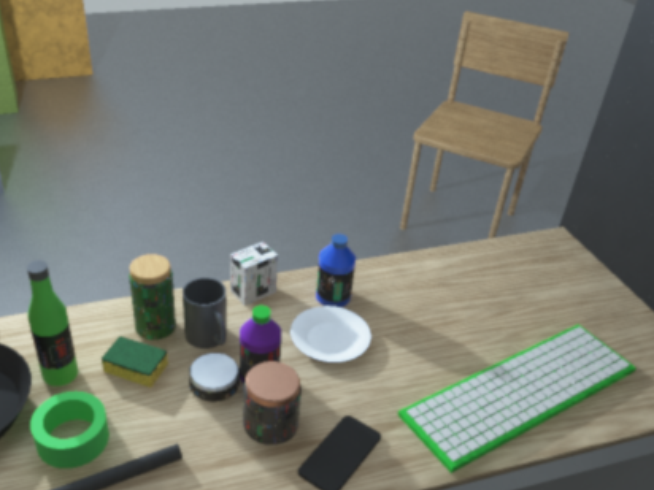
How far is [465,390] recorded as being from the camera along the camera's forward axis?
3.910ft

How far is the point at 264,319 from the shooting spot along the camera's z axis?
1106 millimetres

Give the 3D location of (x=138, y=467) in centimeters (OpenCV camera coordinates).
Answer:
(-27.4, 32.5, 100.4)

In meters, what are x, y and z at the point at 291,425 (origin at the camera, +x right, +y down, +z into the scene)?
(-0.055, 0.278, 1.071)

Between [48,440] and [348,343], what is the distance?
53.7cm

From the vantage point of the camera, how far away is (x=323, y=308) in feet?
4.36

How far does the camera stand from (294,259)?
2.92 meters

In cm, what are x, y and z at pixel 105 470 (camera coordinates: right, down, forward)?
(-32.1, 32.7, 99.3)

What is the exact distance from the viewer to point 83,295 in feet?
8.62

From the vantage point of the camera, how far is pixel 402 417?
3.755ft

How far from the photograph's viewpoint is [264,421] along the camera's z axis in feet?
3.43

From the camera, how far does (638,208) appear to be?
142.9 centimetres

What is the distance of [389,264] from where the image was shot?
4.877 feet
